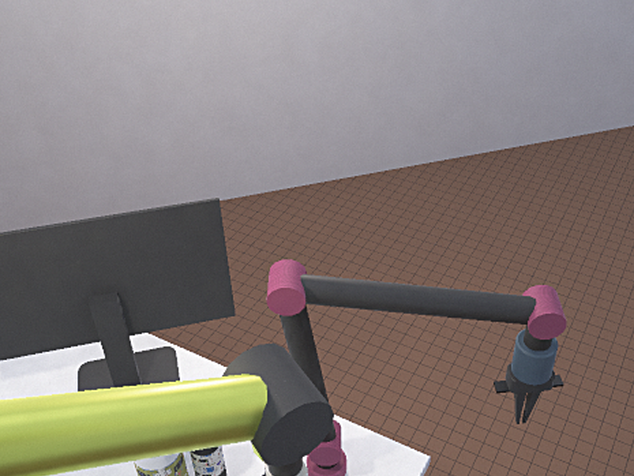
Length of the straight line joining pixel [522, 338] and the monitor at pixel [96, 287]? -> Roughly 0.82 m in a straight line.
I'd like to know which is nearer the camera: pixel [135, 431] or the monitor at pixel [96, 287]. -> It looks like pixel [135, 431] is nearer.
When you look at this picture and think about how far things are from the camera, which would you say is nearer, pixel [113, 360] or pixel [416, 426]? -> Pixel [113, 360] is in front.
